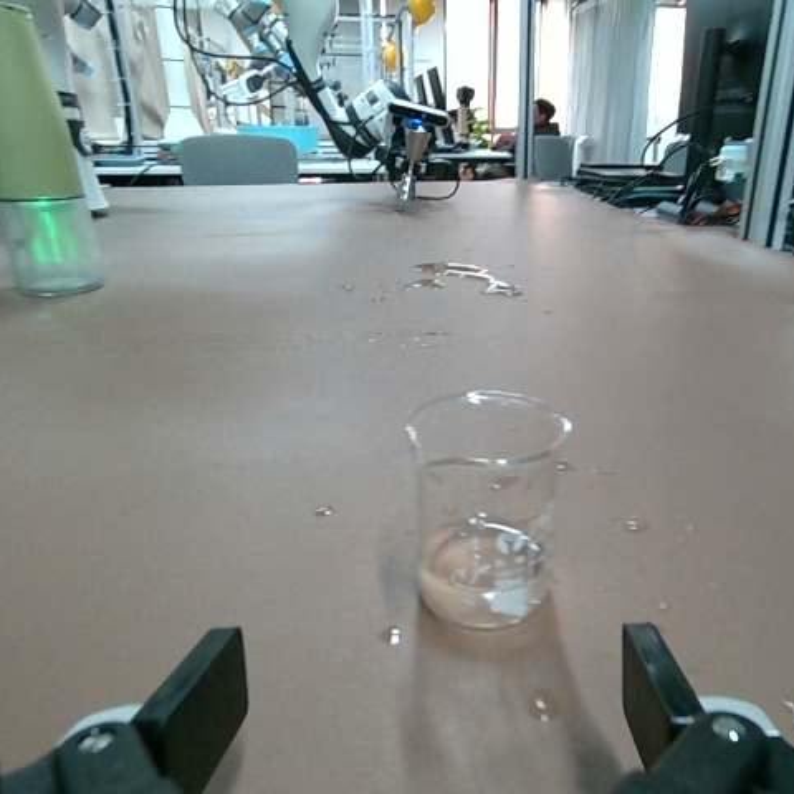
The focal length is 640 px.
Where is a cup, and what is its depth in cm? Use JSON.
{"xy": [483, 445], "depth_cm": 32.3}
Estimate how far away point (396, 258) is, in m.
0.764
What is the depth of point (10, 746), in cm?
16.5
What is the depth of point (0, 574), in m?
0.227
